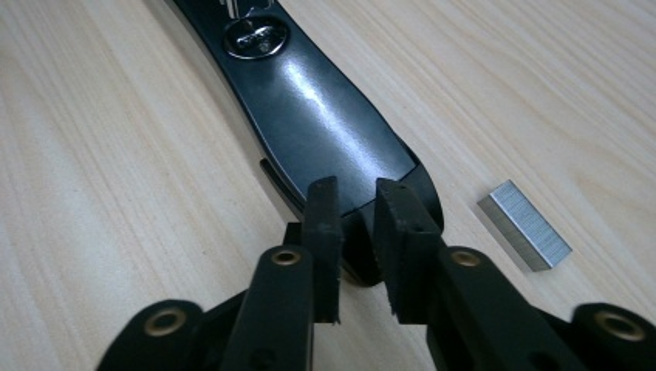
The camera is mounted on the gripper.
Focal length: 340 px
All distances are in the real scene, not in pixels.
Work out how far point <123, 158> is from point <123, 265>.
4.2 centimeters.
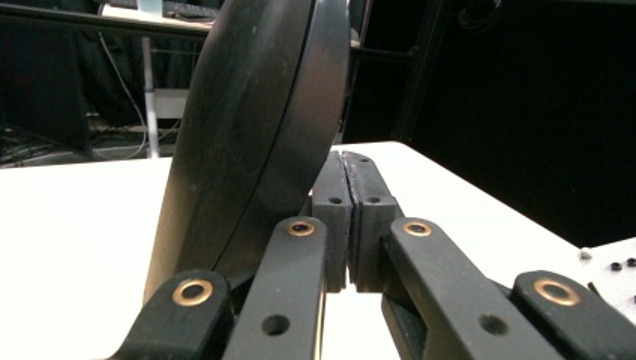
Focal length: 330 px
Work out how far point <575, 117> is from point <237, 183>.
125.1 centimeters.
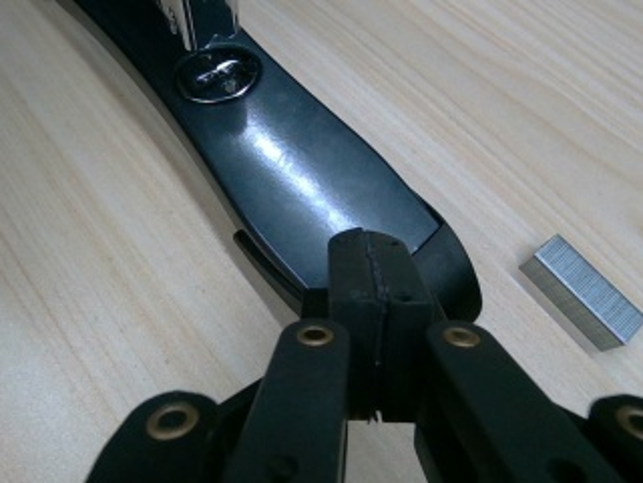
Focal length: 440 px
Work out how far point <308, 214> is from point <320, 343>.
5.9 centimeters.
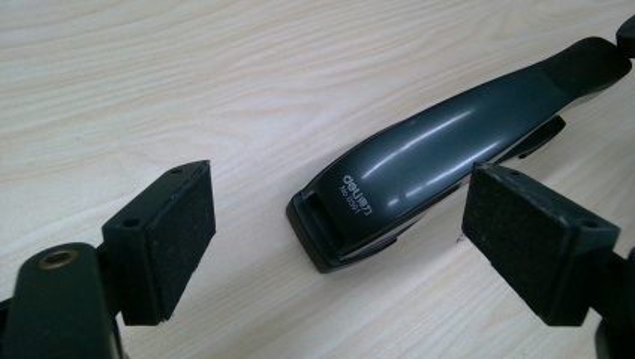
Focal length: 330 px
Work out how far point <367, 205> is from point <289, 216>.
5.4 centimeters.
